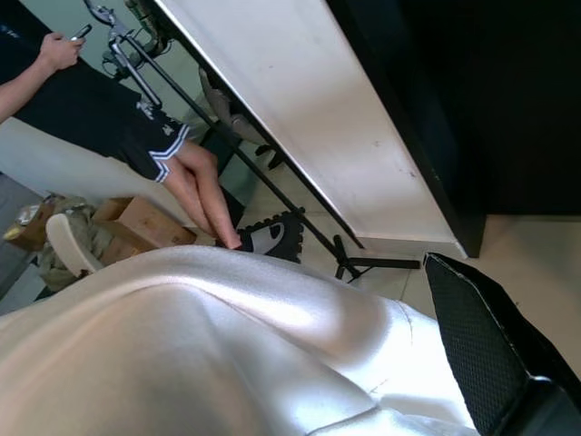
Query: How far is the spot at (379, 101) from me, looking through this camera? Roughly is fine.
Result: Approximately 0.71 m
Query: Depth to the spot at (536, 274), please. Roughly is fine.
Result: Approximately 0.87 m
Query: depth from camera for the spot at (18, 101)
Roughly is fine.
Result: Approximately 1.08 m
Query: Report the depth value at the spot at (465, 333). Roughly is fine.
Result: Approximately 0.09 m
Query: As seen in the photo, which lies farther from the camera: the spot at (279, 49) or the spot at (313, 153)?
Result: The spot at (313, 153)
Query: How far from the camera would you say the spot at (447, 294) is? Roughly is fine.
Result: Approximately 0.10 m
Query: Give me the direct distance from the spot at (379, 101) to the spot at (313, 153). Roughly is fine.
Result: Approximately 0.22 m
